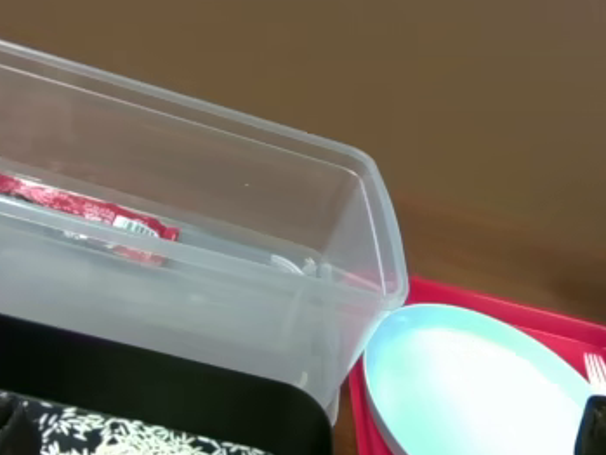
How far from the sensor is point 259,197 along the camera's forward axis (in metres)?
0.427

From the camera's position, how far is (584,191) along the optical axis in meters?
0.664

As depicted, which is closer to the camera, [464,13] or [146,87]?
[146,87]

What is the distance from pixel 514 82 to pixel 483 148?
7.8cm

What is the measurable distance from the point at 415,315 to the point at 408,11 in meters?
0.311

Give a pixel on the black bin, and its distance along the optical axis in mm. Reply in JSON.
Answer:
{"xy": [99, 360], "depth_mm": 269}

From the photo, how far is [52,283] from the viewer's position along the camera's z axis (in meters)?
0.259

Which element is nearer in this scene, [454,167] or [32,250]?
[32,250]

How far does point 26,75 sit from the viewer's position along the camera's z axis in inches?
14.99

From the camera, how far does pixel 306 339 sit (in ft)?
0.899

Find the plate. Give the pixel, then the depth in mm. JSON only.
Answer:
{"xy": [480, 415], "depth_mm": 363}

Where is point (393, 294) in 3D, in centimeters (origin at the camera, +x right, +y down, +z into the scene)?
(4.2, 3.1, 26.6)

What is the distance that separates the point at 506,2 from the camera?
21.70 inches

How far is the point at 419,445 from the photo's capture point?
323 millimetres

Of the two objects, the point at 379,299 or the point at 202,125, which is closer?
the point at 379,299

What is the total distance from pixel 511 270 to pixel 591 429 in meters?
0.511

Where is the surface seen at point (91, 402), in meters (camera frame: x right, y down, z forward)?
(-0.104, 0.086, 0.278)

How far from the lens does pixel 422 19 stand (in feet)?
1.826

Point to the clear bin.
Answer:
(273,242)

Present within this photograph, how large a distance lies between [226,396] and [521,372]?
231 mm
